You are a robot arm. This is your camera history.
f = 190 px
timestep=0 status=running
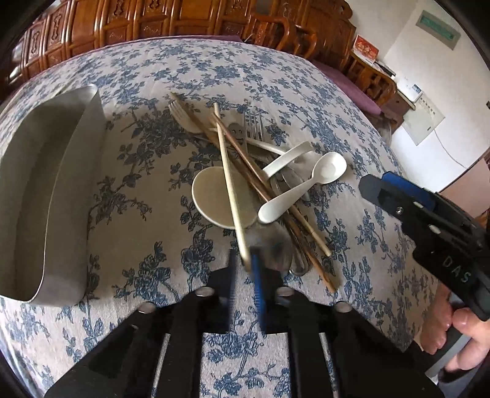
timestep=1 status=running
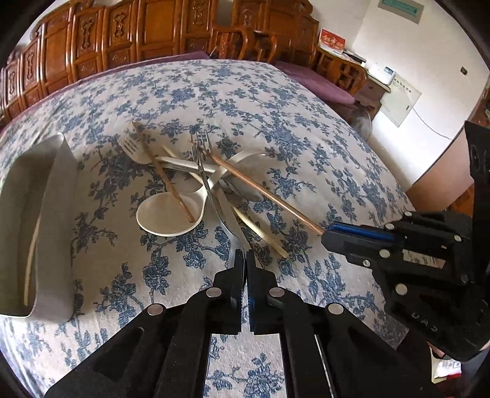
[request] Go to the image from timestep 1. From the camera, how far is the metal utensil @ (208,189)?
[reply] Maybe 17.8 centimetres.
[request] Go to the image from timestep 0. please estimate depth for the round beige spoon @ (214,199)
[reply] Somewhere near 13.0 centimetres.
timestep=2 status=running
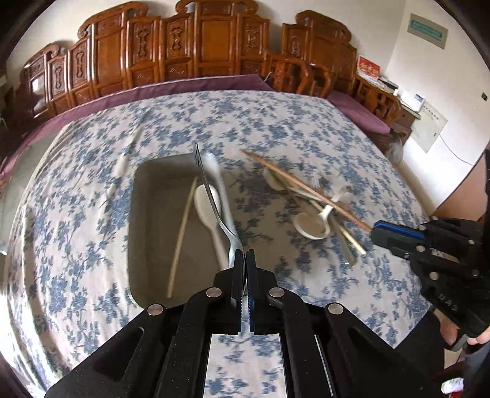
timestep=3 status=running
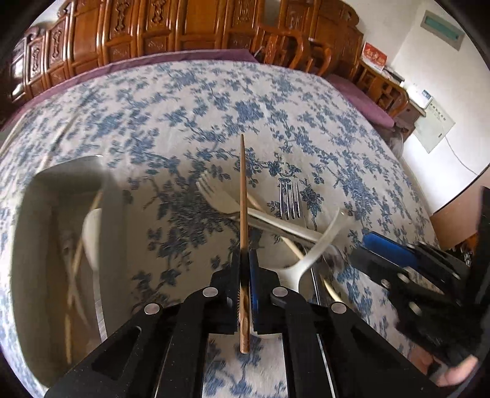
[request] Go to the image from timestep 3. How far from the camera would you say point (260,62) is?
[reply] Roughly 75.8 centimetres.
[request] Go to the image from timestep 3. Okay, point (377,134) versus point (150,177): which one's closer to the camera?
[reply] The closer one is point (150,177).
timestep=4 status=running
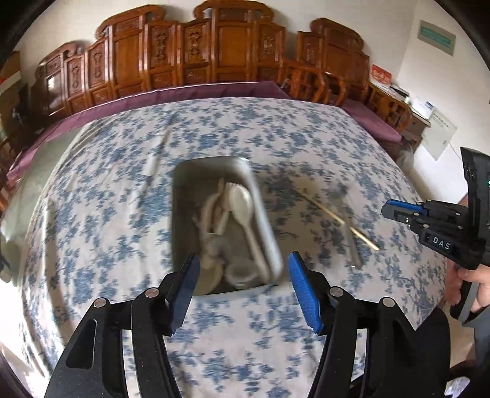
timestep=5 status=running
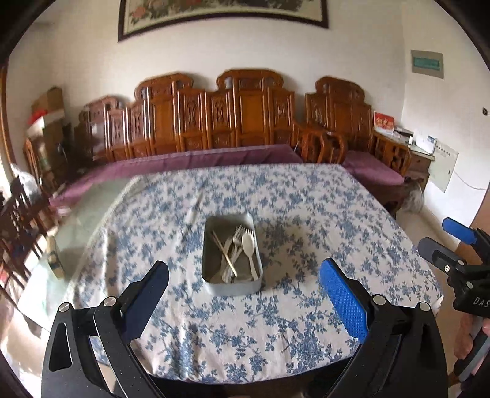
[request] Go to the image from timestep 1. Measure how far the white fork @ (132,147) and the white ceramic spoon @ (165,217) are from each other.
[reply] They're about 13.5 centimetres apart.
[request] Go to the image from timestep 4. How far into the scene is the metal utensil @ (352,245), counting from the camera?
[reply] About 28.2 centimetres from the camera.
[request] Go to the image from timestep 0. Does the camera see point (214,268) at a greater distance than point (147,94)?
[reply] No.
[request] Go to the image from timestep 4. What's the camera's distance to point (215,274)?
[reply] 21.8 centimetres or so.
